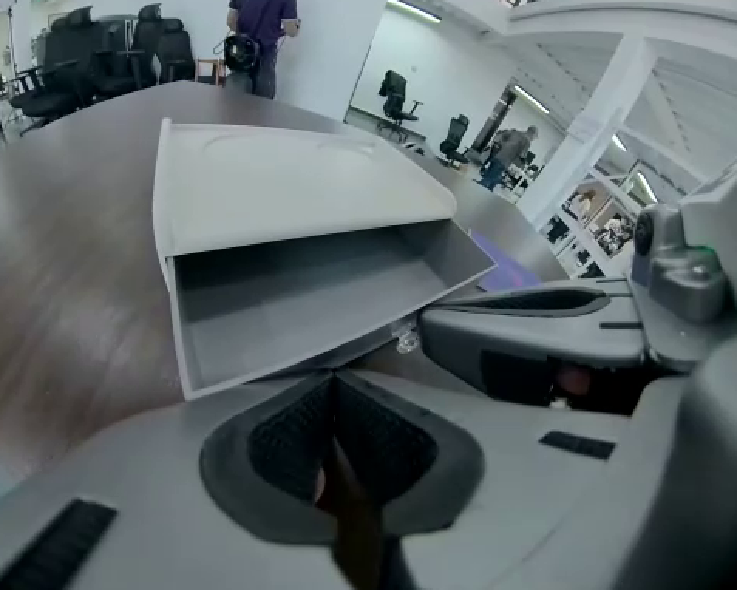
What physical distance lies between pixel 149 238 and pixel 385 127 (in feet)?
16.102

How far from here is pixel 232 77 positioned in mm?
953

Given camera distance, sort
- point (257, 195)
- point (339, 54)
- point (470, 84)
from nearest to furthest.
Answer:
point (257, 195), point (339, 54), point (470, 84)

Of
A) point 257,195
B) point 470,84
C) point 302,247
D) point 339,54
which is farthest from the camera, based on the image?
point 470,84

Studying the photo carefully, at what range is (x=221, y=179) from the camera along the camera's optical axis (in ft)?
0.351

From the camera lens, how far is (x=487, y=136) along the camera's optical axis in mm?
4753

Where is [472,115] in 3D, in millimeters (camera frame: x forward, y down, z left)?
(4017, -3755, -2416)

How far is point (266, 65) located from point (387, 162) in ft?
5.710

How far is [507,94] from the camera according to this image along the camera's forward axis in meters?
3.798

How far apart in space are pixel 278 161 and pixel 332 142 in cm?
8.4

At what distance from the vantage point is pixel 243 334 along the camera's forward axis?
13.3 centimetres

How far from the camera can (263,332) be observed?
0.139m

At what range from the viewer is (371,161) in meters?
0.208

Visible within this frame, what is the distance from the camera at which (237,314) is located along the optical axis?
0.136m

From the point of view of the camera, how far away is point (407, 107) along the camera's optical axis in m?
3.908

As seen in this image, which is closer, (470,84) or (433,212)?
(433,212)

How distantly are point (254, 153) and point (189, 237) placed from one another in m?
0.095

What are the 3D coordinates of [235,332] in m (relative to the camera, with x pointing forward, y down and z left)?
(0.131, 0.026, 0.082)

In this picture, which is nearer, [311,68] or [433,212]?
[433,212]

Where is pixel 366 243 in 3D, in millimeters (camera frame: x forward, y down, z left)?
(232, -52, 1)

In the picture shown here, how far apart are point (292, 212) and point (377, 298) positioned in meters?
0.106

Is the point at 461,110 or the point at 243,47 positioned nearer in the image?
the point at 243,47

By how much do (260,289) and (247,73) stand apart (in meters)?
1.810
